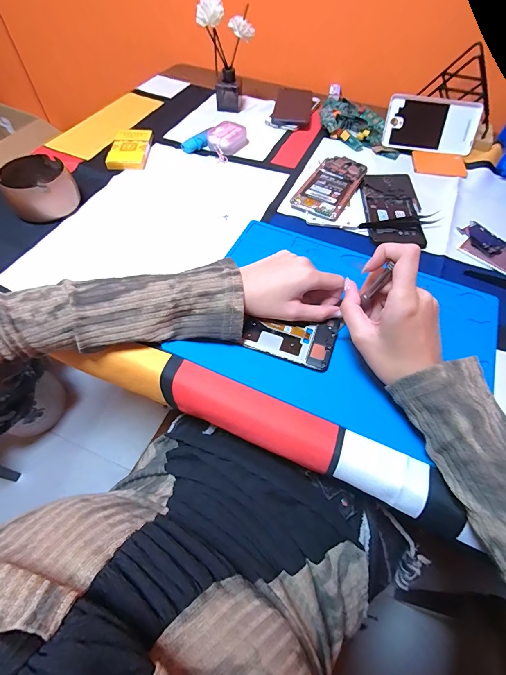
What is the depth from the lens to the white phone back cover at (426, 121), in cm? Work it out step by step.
Edge pixels: (385, 119), (478, 130)
Actual size across the view ≈ 15.6 cm
Size in the image = √((478 - 385)² + (130 - 119)²) = 94 px
Focal length ≈ 330 px
Distance = focal length · actual size / size in the image = 330 · 15.6 / 94 = 54.8 cm
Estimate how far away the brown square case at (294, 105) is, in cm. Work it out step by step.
Edge pixels: (273, 108), (312, 108)
Actual size across the view ≈ 7.2 cm
Size in the image = 312 - 273 = 39 px
Distance = focal length · actual size / size in the image = 330 · 7.2 / 39 = 60.9 cm
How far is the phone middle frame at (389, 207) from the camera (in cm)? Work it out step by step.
Edge pixels: (393, 174), (393, 243)
Actual size across the view ≈ 9.7 cm
Size in the image = 243 - 174 = 69 px
Distance = focal length · actual size / size in the image = 330 · 9.7 / 69 = 46.4 cm
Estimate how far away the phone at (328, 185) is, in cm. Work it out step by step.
Edge pixels: (349, 158), (310, 214)
Actual size across the view ≈ 10.1 cm
Size in the image = √((349 - 310)² + (214 - 158)²) = 68 px
Distance = focal length · actual size / size in the image = 330 · 10.1 / 68 = 49.0 cm
